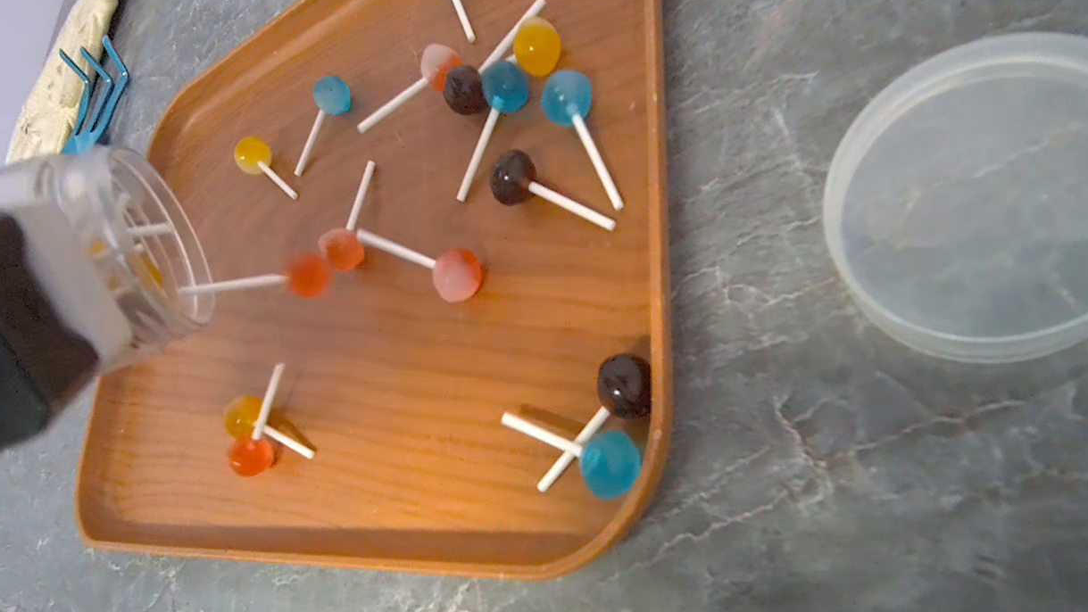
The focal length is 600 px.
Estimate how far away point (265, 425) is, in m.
0.22
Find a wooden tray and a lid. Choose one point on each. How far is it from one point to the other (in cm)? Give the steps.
Wooden tray: at (406, 375), depth ≈ 19.2 cm
Lid: at (1013, 177), depth ≈ 11.5 cm
Offset across the image ≈ 14.2 cm
Depth offset = 19.2 - 11.5 = 7.7 cm
Total distance = √(offset across the image² + depth offset²) = √(14.2² + 7.7²) = 16.2 cm
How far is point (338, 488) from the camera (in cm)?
19.8
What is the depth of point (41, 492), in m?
0.35
